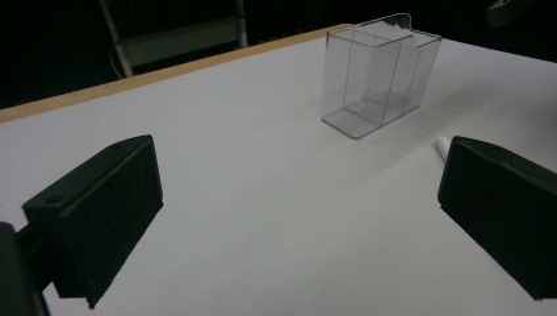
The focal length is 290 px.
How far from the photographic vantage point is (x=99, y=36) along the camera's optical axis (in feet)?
5.020

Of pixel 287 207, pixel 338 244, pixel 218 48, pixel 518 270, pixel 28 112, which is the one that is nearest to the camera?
pixel 518 270

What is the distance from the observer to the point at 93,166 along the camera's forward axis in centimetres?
6.8

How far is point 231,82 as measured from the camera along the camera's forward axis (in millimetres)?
450

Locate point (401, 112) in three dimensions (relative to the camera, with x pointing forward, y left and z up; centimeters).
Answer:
(34.9, -15.0, 5.6)

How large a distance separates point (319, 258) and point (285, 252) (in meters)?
0.026

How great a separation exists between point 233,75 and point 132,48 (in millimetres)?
1425

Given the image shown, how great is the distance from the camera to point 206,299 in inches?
7.41

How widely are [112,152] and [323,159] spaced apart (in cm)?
23.9

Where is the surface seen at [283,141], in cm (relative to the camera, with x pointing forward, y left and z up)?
(32.5, -0.5, 1.9)

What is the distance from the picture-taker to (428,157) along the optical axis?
292mm

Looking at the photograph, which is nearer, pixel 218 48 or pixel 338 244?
pixel 338 244

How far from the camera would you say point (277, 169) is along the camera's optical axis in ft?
0.947

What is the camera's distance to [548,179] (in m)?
0.063

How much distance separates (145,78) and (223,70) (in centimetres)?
15.0

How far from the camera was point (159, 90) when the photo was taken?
43.8cm

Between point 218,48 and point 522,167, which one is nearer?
point 522,167

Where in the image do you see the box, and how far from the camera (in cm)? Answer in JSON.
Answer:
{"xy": [381, 73], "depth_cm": 28.5}
